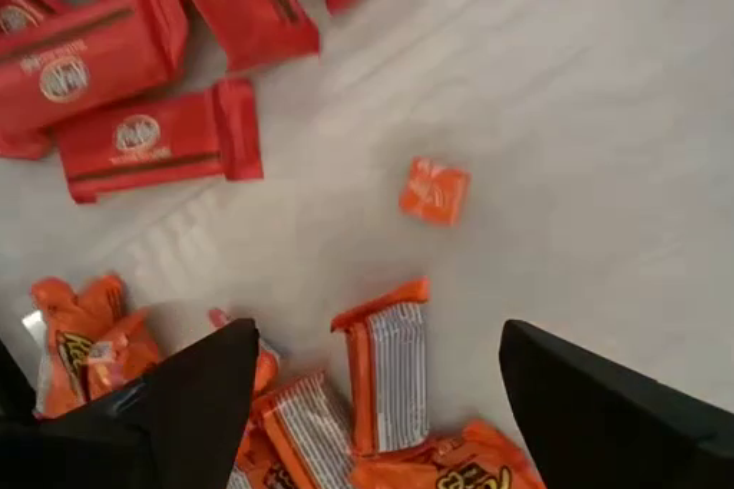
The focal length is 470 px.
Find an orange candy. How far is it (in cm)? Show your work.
Position in the image: (435, 192)
Opposite edges: (408, 184), (462, 202)
Apparent size = sqrt((462 - 408)^2 + (202 - 184)^2) = 57 px
Physical size ≈ 2.0 cm
Distance = focal length * physical size / apparent size = 470 * 2.0 / 57 = 16.5 cm
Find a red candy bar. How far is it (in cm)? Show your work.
Position in the image: (154, 142)
Opposite edges: (61, 154), (255, 127)
Apparent size = sqrt((255 - 61)^2 + (154 - 127)^2) = 196 px
Physical size ≈ 8.1 cm
Distance = focal length * physical size / apparent size = 470 * 8.1 / 196 = 19.4 cm
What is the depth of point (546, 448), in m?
0.085
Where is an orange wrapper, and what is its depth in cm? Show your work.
Position in the image: (383, 324)
Opposite edges: (378, 298), (405, 448)
Apparent size = sqrt((405 - 378)^2 + (448 - 298)^2) = 152 px
Physical size ≈ 6.0 cm
Distance = focal length * physical size / apparent size = 470 * 6.0 / 152 = 18.6 cm
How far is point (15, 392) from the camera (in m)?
0.219
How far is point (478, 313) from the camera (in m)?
0.183
